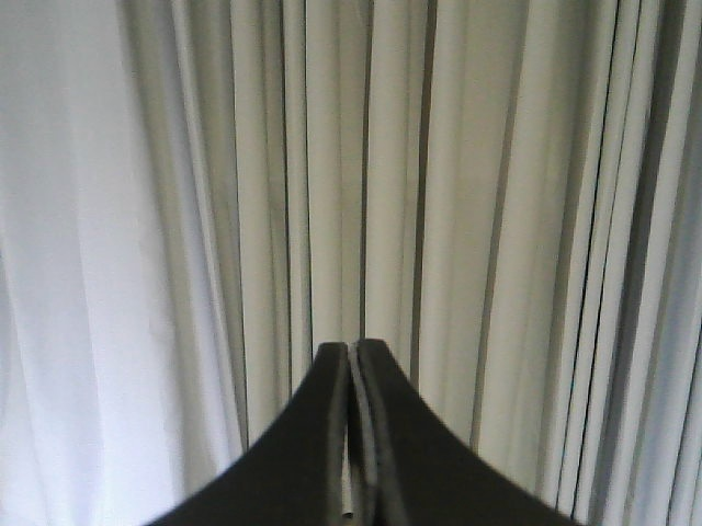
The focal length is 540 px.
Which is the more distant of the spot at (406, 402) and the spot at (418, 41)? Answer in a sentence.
Between the spot at (406, 402) and the spot at (418, 41), the more distant from the lens is the spot at (418, 41).
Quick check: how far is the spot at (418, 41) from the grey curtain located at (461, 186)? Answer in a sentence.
Measured point to point, the spot at (418, 41) and the grey curtain located at (461, 186) are 27 centimetres apart.
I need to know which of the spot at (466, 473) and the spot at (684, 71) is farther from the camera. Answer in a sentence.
Measured from the camera, the farther of the spot at (466, 473) and the spot at (684, 71) is the spot at (684, 71).
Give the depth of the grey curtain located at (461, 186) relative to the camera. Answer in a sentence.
The grey curtain located at (461, 186) appears at a camera distance of 100 centimetres.
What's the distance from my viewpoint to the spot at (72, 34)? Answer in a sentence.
Seen from the camera, the spot at (72, 34) lies at a depth of 91 centimetres.
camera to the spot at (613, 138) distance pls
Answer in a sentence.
In camera coordinates, the spot at (613, 138) has a depth of 93 centimetres.
